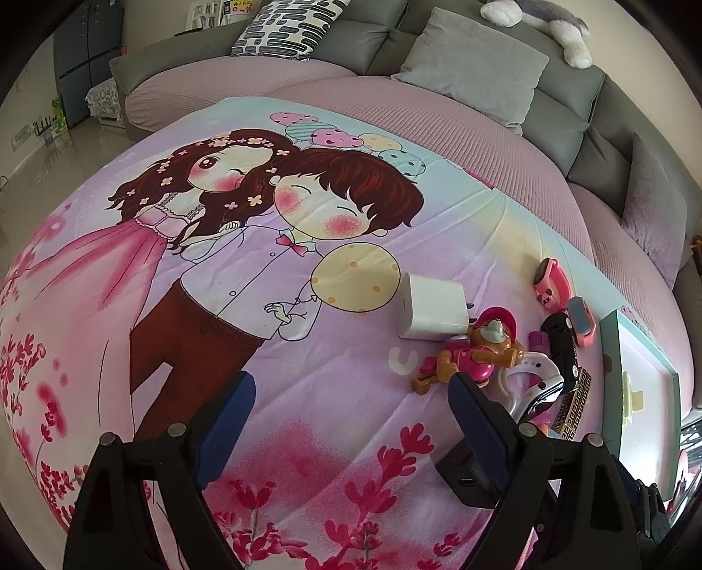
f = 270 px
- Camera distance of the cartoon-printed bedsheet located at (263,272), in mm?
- 184 mm
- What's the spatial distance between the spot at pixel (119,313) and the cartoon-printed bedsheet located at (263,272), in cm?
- 11.6 cm
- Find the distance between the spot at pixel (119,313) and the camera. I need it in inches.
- 5.5 in
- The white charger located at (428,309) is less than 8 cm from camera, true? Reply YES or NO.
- NO
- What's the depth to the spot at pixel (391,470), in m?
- 0.130 m
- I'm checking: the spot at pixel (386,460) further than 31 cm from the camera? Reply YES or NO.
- NO
